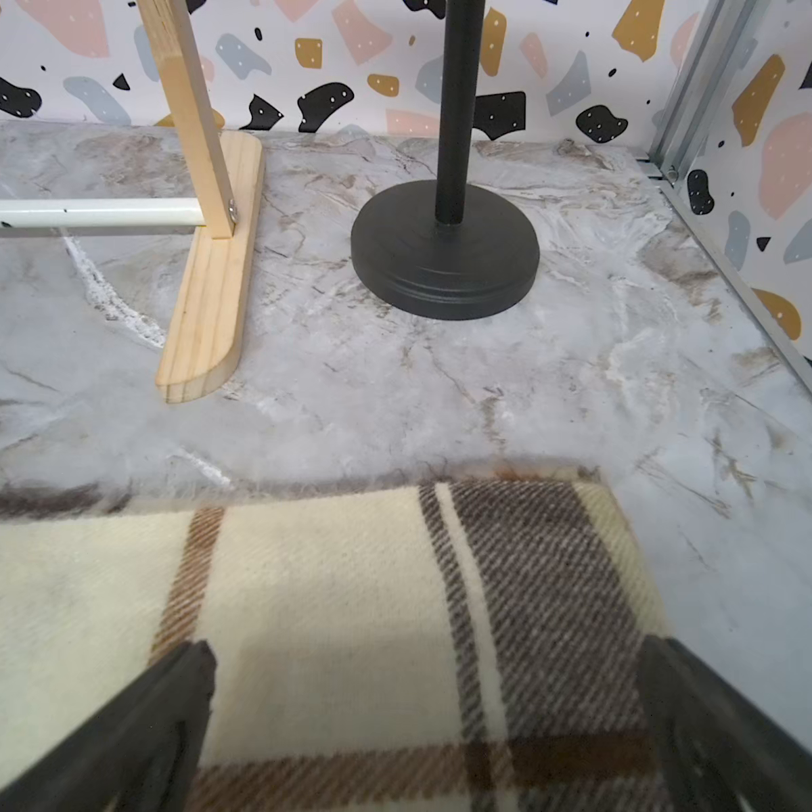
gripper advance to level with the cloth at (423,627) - 0.02 meters
